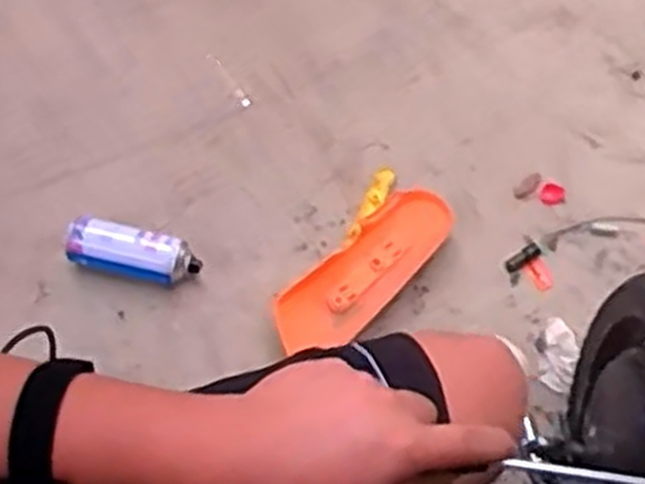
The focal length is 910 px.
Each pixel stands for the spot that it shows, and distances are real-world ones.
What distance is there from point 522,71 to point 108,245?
763 mm

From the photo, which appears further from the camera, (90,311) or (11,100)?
(11,100)

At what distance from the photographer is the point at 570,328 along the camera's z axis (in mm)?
1298

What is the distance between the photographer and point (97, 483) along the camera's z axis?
0.451 metres

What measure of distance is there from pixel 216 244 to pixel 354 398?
914 mm

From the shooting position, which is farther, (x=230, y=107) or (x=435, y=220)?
(x=230, y=107)

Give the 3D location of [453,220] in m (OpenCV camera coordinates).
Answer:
(0.192, -0.031, 1.350)

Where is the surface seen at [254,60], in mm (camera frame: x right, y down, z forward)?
(-113, -302, 1526)

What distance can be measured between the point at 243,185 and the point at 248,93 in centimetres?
16.9

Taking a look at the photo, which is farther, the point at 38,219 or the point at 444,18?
the point at 444,18

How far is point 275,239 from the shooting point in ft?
4.502

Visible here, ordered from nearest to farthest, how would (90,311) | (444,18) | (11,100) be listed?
(90,311) < (11,100) < (444,18)

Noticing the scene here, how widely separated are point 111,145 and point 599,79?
0.814m

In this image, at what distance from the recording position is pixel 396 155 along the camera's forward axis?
144.6 cm

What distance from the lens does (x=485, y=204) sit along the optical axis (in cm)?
140.4

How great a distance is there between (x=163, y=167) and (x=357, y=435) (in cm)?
101.0

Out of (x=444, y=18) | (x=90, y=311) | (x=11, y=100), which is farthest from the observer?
(x=444, y=18)

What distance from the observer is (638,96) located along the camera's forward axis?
1528mm

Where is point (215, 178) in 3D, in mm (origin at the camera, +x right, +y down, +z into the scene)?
(-167, -99, 1420)

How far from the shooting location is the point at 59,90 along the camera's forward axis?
1455 millimetres

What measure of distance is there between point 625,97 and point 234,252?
0.704 m

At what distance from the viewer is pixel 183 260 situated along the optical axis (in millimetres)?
1300

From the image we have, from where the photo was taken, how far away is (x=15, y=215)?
138.8 cm
